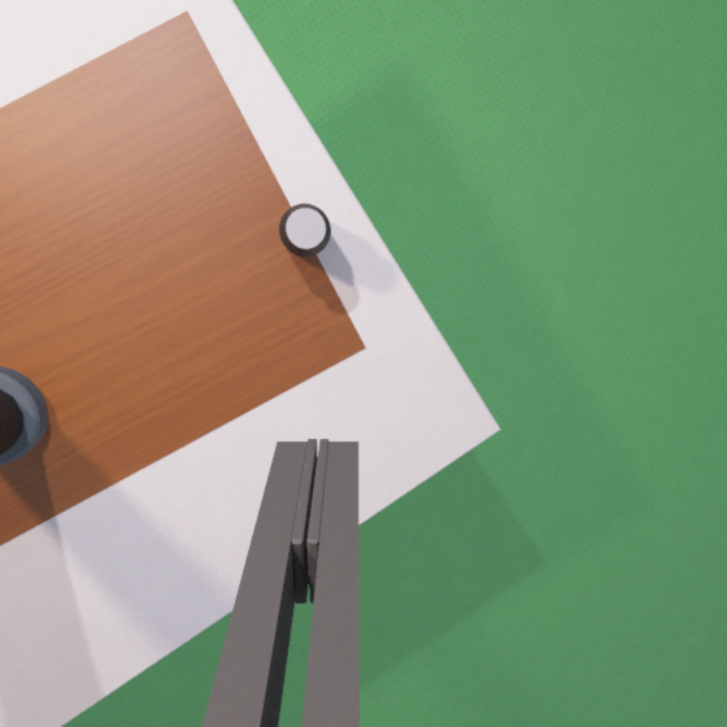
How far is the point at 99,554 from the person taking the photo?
0.522 metres

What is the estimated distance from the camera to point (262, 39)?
4.246 ft

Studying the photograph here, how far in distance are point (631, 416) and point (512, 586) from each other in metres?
0.660

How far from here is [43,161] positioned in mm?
448

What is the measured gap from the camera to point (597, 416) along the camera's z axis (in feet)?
5.294

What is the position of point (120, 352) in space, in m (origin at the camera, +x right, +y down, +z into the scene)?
(-0.225, -0.010, 0.486)

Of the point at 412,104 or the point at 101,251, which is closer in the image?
the point at 101,251

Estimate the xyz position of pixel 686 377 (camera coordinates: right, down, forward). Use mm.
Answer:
(999, 42, 1627)

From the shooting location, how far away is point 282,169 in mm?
474

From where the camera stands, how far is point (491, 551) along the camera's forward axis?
165.8cm

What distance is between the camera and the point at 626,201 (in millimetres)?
1493

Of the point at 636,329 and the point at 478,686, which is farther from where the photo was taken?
the point at 478,686

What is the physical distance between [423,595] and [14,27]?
1.658 m

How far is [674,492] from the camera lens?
1703 mm

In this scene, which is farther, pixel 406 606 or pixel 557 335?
pixel 406 606

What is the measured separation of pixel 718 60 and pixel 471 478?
4.465 ft

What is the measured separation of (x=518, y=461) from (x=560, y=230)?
69.3 centimetres

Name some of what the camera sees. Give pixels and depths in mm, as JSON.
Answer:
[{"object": "bottle", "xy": [305, 230], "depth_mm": 401}]
